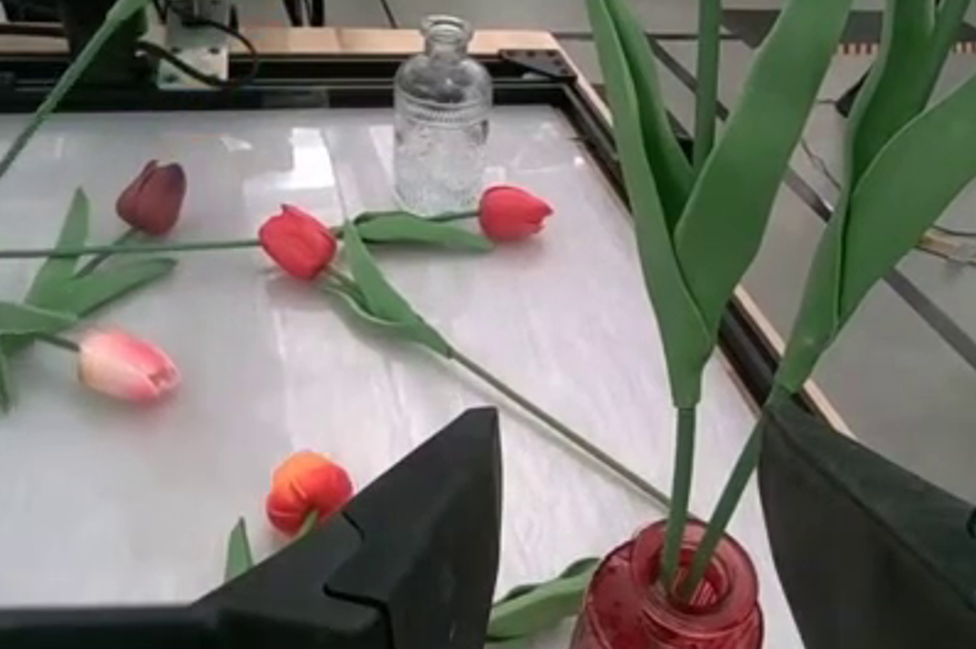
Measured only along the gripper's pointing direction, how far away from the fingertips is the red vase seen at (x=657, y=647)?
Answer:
Around 6.7 cm forward.
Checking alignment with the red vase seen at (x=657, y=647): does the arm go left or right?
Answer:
Right for the red vase seen at (x=657, y=647).
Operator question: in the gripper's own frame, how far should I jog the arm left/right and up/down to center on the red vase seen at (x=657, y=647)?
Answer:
It's 1.6 cm right and 10.0 cm down in the gripper's frame.
